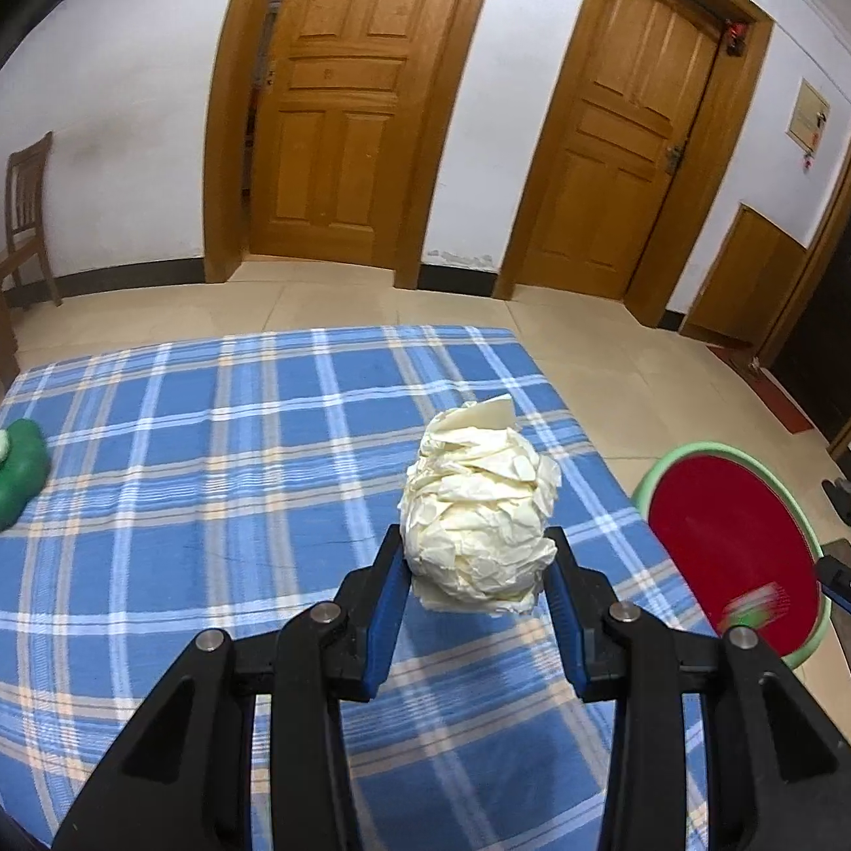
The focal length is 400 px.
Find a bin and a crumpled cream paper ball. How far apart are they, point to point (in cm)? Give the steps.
Bin: at (801, 524), depth ~ 33.1 cm
Crumpled cream paper ball: at (477, 518), depth ~ 9.4 cm
Difference in the image plane ~ 36.1 cm
Depth difference = 33.1 - 9.4 = 23.7 cm
Total distance = sqrt(difference in the image plane**2 + depth difference**2) = sqrt(36.1**2 + 23.7**2) = 43.2 cm
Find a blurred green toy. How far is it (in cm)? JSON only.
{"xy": [752, 603], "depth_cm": 36.9}
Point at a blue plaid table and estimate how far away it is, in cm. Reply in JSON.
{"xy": [192, 524], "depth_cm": 18.4}
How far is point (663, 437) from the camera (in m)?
1.337
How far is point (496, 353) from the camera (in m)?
0.379
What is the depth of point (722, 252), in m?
1.752
